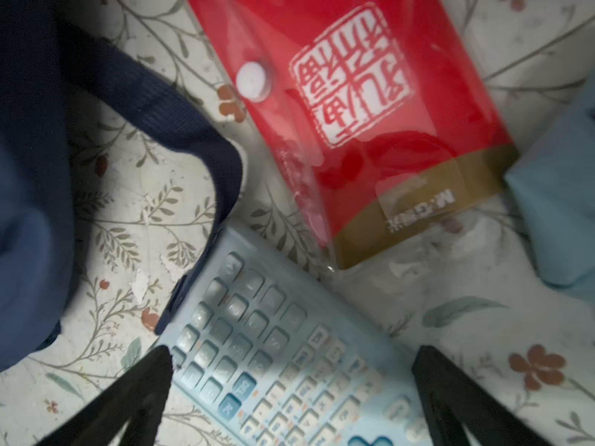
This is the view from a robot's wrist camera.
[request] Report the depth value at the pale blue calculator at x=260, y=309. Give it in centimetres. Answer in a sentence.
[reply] The pale blue calculator at x=260, y=309 lies at roughly 10.9 cm from the camera.
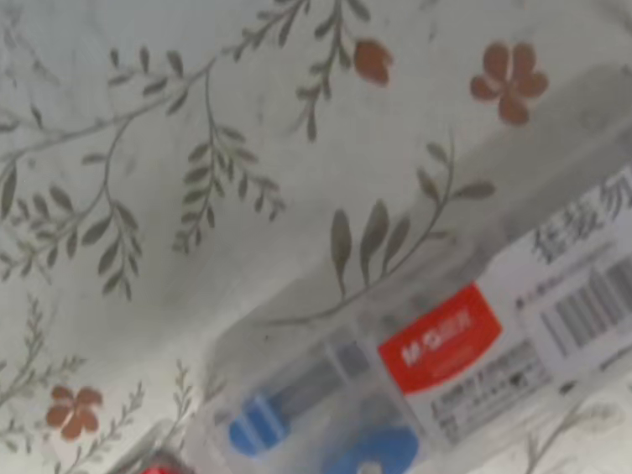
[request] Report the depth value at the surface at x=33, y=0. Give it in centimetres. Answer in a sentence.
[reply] The surface at x=33, y=0 lies at roughly 14.2 cm from the camera.
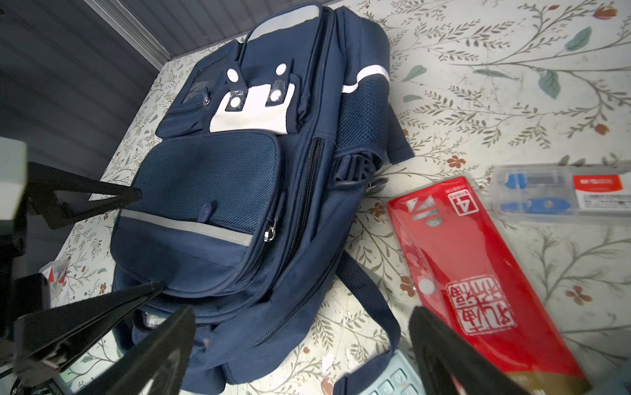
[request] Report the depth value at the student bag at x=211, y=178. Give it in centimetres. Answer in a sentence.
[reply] The student bag at x=211, y=178 lies at roughly 23.7 cm from the camera.
